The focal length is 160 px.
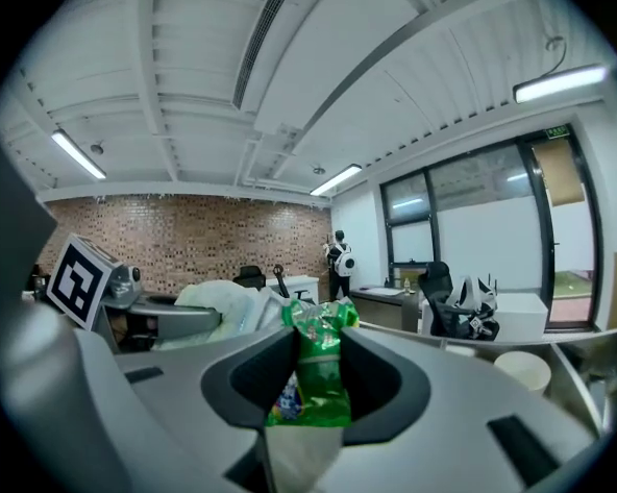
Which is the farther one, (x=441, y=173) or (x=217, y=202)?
(x=217, y=202)

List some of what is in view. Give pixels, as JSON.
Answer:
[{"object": "green bag", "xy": [316, 349]}]

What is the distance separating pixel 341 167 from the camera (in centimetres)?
291.1

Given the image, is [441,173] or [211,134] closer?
[211,134]

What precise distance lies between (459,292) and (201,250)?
3727mm

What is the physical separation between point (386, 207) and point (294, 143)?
2.145 m

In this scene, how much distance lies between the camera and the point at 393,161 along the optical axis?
2.371 m

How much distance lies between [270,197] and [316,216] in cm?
119.8

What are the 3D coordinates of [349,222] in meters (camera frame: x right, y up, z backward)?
(0.917, 0.538, -3.425)

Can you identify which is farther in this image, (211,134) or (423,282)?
(211,134)

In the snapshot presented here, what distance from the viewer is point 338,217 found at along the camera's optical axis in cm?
375.6

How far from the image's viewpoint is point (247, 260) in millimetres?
3057

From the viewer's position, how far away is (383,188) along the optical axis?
3003mm

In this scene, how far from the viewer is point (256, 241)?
3.173 metres

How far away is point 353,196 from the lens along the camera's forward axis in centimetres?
333.1

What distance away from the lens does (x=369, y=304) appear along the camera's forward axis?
1.795 metres

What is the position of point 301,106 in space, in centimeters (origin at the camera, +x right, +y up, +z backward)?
(-7.7, 127.4, -116.7)

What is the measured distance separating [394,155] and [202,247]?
3.871 metres
